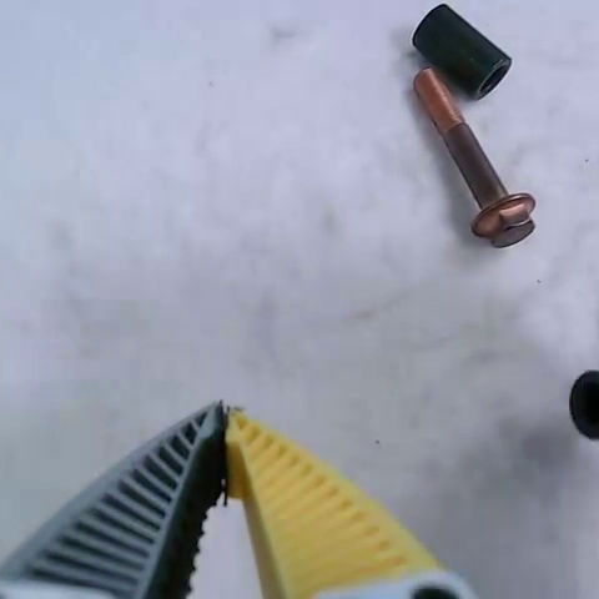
(1) What is the length of the black sleeve at its widest or tallest, whichever is longer?
A. 5.2 cm B. 3.6 cm
Solution: B.
(2) Roughly how far is the white table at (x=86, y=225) from the black sleeve at (x=459, y=51) in the actual scene?
A. 29.7 cm B. 60.7 cm C. 14.6 cm D. 7.1 cm
Solution: C.
